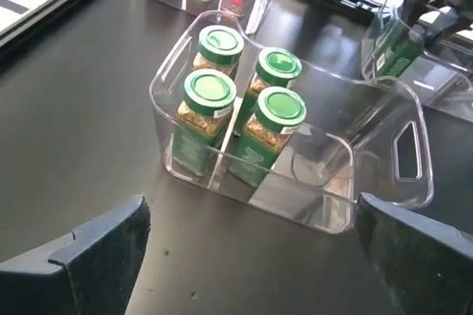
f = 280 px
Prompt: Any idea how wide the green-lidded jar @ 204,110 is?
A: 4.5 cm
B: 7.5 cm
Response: A

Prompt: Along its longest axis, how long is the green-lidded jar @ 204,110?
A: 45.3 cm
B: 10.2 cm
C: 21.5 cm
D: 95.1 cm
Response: B

